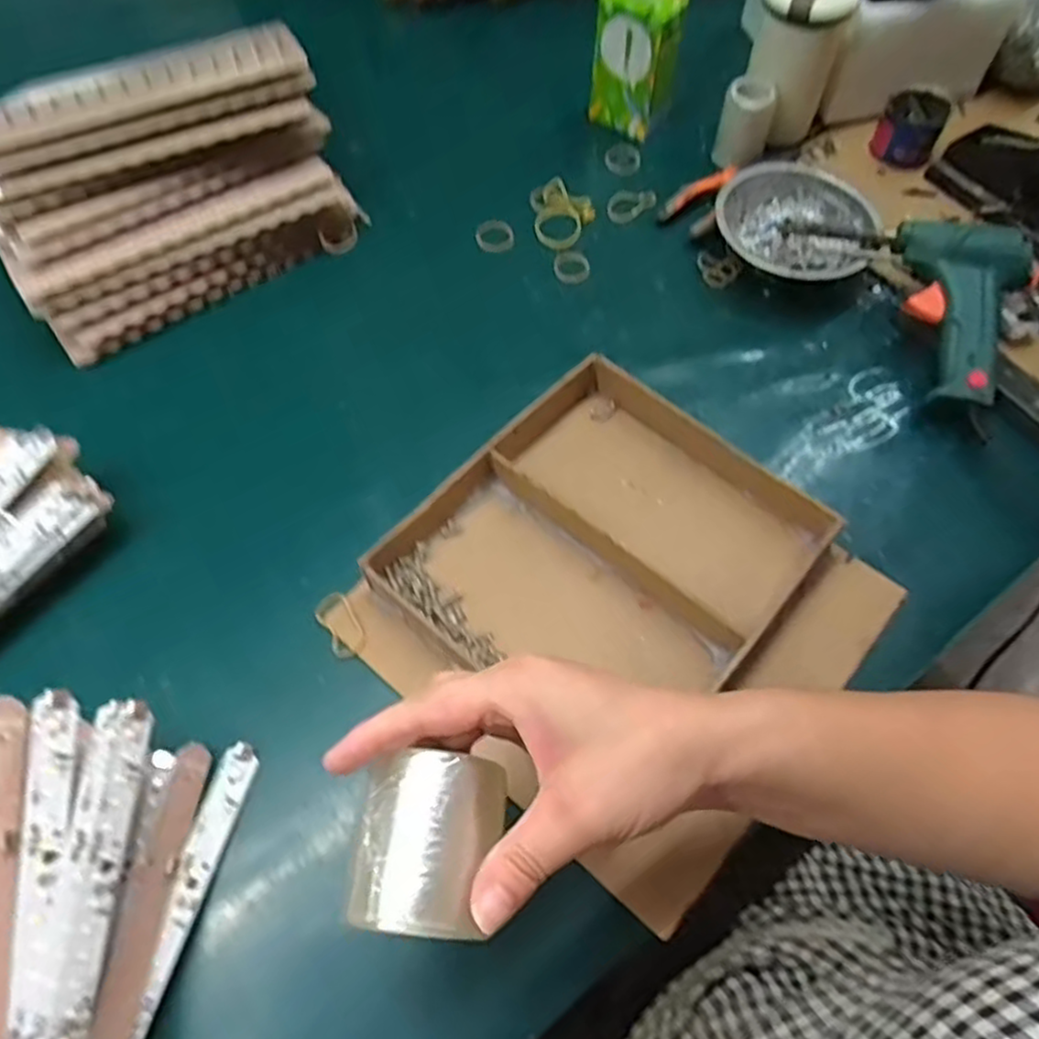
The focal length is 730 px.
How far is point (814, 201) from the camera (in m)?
0.575
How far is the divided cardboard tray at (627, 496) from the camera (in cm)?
45.9
